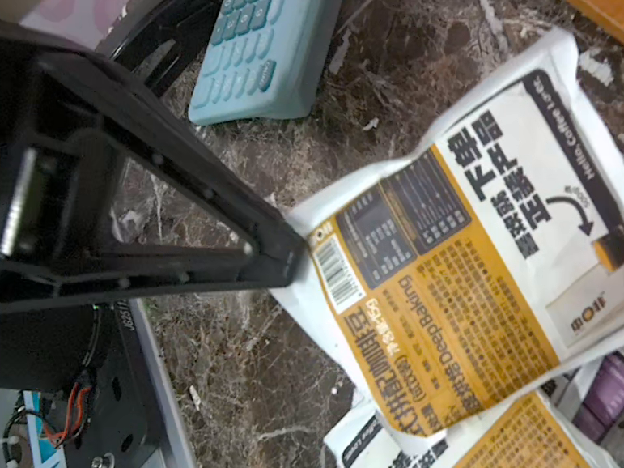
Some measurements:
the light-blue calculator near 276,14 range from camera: 13.5 inches
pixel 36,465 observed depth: 16.5 inches
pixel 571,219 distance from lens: 5.9 inches
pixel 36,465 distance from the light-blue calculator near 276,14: 12.2 inches
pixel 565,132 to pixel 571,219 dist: 1.0 inches
